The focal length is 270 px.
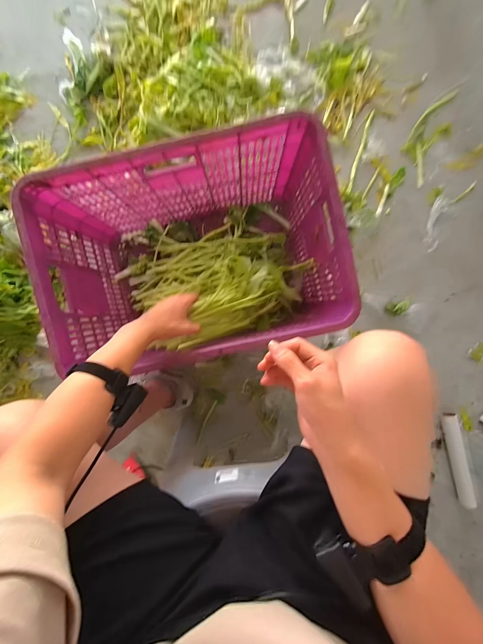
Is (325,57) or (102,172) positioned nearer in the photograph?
(102,172)

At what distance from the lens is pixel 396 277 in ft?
2.783

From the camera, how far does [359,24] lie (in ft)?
2.793

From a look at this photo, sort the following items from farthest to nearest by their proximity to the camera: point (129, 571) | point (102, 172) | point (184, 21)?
point (184, 21)
point (102, 172)
point (129, 571)

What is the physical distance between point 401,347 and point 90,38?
126.8cm

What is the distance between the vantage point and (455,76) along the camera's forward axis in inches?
33.65

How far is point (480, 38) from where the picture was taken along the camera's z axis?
83.4cm

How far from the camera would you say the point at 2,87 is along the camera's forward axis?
852 millimetres

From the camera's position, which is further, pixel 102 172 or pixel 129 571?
pixel 102 172

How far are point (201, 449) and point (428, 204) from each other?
1.112 m

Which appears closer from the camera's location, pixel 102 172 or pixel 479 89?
pixel 102 172

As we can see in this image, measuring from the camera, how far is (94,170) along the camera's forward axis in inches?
20.19

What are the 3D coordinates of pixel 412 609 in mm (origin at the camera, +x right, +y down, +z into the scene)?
(168, 283, 263)

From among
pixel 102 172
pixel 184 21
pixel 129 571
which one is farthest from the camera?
pixel 184 21

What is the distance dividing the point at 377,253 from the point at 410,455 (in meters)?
0.703

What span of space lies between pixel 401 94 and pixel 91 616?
54.90 inches

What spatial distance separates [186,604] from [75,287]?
595 millimetres

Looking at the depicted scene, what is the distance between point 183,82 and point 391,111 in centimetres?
65.2

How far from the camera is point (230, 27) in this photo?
0.861m

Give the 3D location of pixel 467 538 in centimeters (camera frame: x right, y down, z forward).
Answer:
(73.8, 70.7, 87.5)

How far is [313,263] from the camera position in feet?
2.276

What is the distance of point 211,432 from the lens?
91.5 cm

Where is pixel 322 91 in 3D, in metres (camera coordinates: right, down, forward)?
(0.260, -0.739, 0.858)
